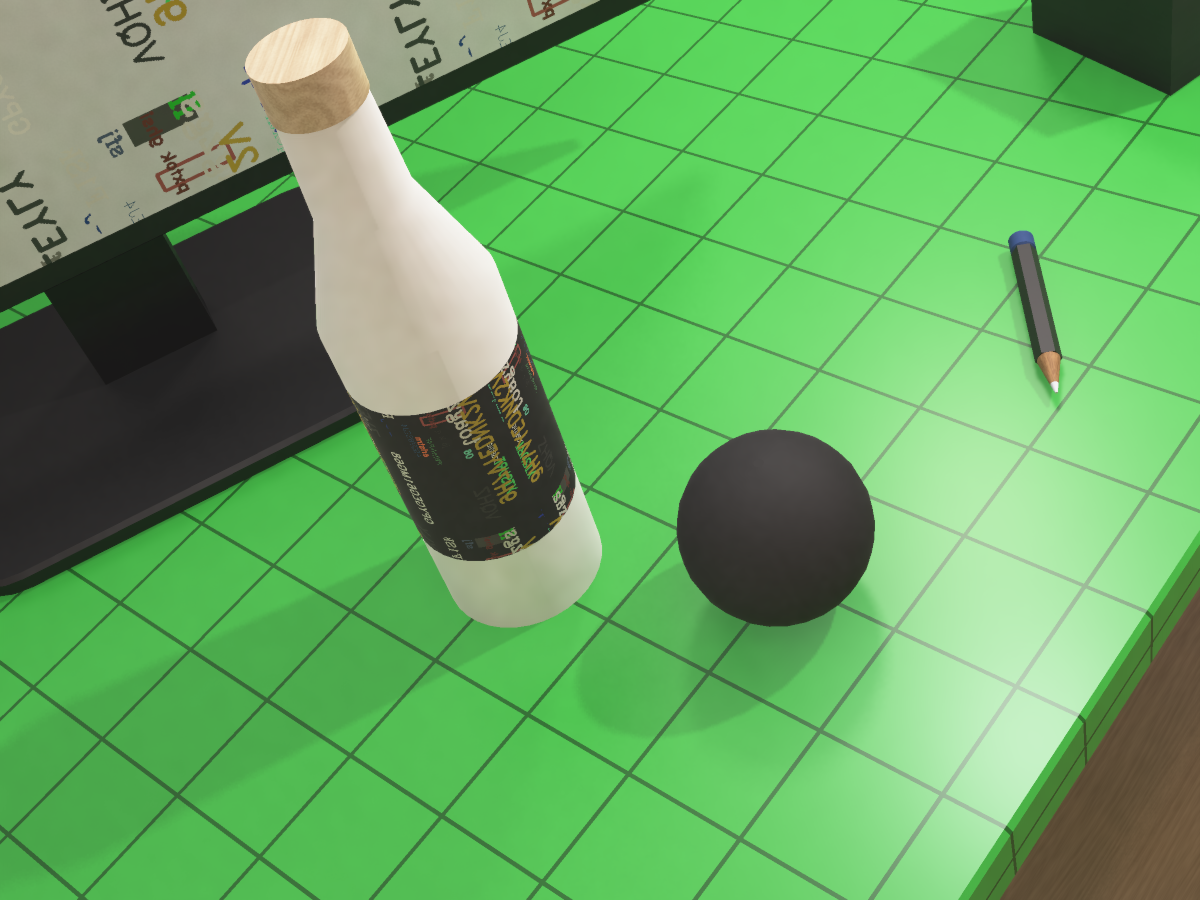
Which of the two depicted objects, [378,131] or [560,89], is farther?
[560,89]

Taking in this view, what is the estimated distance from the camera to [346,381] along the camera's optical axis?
0.509m

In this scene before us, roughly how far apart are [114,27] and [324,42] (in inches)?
8.34

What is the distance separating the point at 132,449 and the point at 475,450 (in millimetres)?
233

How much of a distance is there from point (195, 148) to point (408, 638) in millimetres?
225

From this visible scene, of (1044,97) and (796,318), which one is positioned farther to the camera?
(1044,97)

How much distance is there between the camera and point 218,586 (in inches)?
25.08

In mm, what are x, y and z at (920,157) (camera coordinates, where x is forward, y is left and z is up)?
(708, -141, 129)

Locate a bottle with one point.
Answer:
(427,345)

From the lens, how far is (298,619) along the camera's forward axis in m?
0.615

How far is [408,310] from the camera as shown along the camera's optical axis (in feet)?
1.577

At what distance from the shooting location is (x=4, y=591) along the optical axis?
2.157 ft

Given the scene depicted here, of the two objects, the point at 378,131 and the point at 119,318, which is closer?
the point at 378,131

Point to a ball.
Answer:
(775, 527)

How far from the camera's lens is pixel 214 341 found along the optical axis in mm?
725

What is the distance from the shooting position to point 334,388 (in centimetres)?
68.4

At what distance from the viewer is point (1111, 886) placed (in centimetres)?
135.6

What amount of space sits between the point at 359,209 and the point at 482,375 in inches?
2.72

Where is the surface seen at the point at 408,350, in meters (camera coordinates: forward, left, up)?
(0.486, 0.058, 0.030)
